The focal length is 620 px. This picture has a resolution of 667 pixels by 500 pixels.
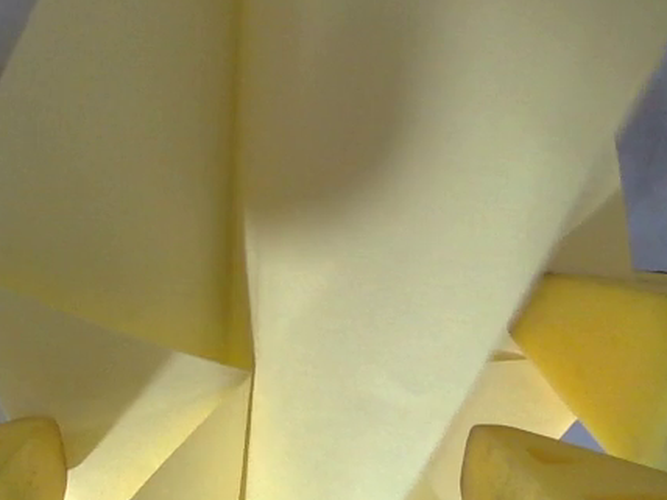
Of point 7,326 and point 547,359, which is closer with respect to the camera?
point 7,326

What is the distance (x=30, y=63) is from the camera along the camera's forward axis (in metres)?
0.086

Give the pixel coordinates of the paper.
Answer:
[317,162]

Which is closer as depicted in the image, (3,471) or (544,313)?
(3,471)

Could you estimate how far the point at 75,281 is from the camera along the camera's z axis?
0.095m

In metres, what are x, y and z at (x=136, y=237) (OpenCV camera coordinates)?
(-0.033, -0.002, 0.099)

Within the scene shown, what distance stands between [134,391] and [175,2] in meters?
0.064

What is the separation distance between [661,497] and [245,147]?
0.246ft

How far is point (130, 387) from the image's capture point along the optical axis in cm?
9.9

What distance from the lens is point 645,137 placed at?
177mm

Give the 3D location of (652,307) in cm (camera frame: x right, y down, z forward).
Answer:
(5.3, 1.0, 11.0)

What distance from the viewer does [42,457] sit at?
0.082 metres

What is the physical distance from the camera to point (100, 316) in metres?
0.098

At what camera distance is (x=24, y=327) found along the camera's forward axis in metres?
0.092

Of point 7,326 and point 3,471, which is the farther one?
point 7,326

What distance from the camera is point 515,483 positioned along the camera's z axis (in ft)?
0.266

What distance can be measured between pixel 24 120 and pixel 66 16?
0.67 inches

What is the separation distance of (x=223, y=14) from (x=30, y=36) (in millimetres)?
31
